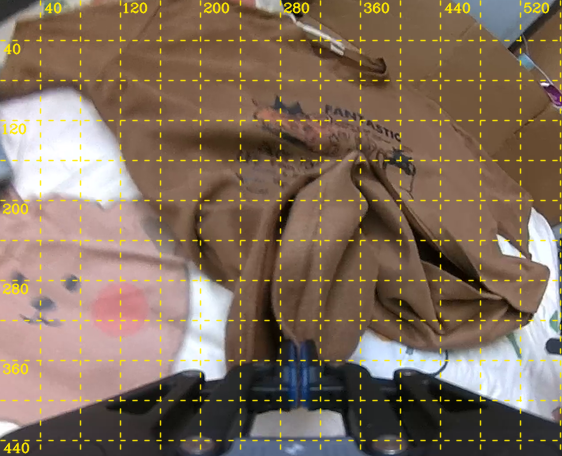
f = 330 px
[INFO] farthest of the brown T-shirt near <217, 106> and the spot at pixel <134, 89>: The brown T-shirt near <217, 106>.
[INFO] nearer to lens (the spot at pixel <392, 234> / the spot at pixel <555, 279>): The spot at pixel <392, 234>.
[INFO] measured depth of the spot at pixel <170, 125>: 9.4 inches.
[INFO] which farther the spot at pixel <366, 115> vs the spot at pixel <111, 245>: The spot at pixel <366, 115>.
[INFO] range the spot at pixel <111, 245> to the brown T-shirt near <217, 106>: 6.6 inches.
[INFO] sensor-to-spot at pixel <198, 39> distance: 12.9 inches.
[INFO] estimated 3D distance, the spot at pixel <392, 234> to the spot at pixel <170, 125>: 7.4 inches.
